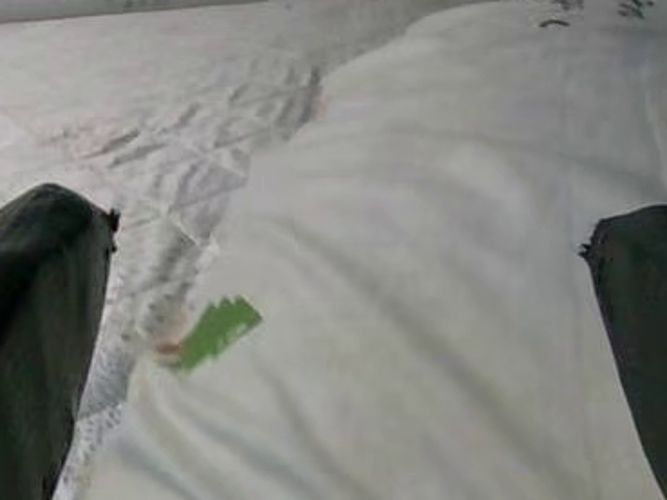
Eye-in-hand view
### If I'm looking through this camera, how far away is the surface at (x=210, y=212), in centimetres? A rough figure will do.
64 cm

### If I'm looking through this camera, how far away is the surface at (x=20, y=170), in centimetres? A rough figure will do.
76 cm

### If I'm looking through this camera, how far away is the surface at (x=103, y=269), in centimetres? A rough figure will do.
10 cm

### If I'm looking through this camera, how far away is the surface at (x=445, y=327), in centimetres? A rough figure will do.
22 cm

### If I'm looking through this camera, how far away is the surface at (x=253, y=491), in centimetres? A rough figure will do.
21 cm

